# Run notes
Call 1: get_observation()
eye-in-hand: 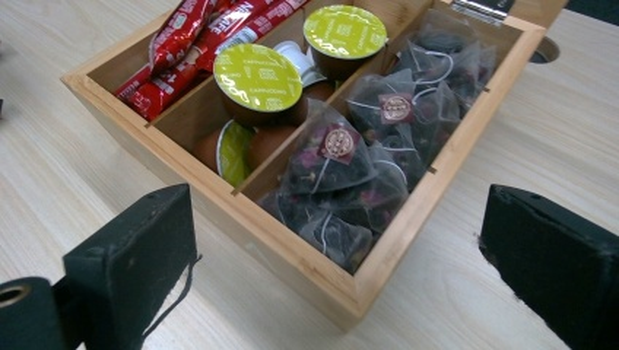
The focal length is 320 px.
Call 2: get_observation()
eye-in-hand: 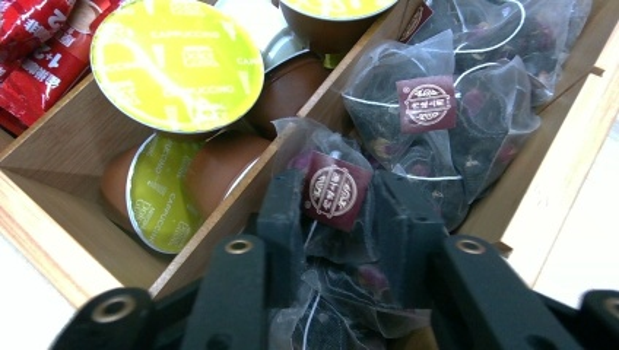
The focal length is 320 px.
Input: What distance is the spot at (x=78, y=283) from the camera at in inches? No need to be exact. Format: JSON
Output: {"answer_in": 3}
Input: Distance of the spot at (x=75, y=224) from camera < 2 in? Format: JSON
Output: {"answer": false}
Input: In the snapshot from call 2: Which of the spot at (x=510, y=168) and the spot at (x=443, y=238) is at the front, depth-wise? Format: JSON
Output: {"answer": "spot at (x=443, y=238)"}
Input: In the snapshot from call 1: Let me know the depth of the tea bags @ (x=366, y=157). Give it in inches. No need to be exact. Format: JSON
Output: {"answer_in": 7}
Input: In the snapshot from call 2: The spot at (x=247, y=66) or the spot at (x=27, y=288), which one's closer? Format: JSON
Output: {"answer": "spot at (x=247, y=66)"}
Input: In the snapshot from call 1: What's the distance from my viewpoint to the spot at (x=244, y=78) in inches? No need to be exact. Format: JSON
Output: {"answer_in": 7}
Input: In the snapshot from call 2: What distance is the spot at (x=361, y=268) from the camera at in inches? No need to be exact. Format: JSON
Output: {"answer_in": 4}
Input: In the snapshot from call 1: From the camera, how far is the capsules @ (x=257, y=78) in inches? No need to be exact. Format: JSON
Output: {"answer_in": 7}
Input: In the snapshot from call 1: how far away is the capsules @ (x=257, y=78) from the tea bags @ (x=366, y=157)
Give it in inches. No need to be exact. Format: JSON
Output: {"answer_in": 3}
